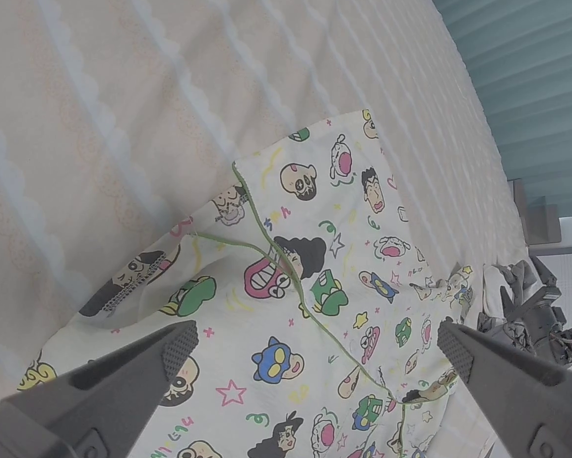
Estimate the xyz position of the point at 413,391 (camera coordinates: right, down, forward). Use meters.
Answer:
(0.202, 0.276, 0.356)

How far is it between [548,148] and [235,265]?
69.53 inches

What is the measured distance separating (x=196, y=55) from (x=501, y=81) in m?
1.490

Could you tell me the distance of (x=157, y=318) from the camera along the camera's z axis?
15.1cm

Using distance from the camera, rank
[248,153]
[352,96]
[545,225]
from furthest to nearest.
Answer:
[545,225], [352,96], [248,153]

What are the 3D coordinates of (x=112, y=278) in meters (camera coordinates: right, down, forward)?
(-0.116, 0.035, 0.156)

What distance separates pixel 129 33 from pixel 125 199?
0.140 m

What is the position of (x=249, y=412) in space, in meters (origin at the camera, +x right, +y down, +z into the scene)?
(-0.034, 0.153, 0.191)

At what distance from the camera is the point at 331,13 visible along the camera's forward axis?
30.4 centimetres

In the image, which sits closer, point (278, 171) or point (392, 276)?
point (278, 171)

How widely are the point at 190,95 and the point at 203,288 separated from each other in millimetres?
154

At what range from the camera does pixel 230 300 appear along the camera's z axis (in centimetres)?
18.9

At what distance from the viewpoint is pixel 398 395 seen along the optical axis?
0.329 metres

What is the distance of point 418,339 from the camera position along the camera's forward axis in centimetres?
36.3

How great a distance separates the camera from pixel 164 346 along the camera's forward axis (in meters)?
0.077

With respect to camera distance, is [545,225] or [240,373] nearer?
[240,373]

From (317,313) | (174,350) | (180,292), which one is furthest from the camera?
(317,313)

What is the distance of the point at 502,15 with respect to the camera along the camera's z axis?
2.164 feet

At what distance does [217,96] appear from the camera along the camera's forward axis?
20.6cm

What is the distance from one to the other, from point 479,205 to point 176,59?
32.15 inches

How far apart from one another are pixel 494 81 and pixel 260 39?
4.605 feet

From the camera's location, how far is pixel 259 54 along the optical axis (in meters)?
0.232

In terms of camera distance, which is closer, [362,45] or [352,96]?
[352,96]
